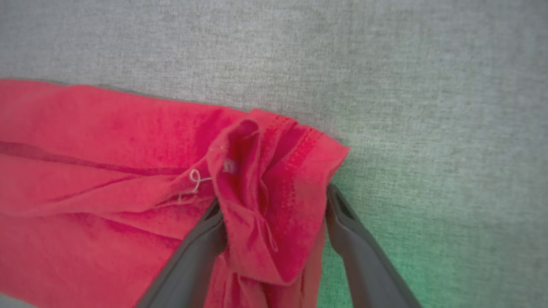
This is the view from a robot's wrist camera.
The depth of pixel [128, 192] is 10.1 centimetres.
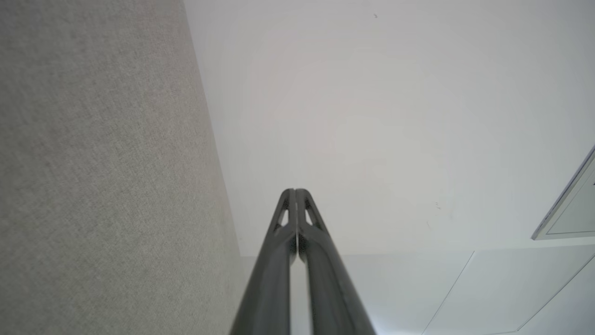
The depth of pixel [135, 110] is 20.7 centimetres.
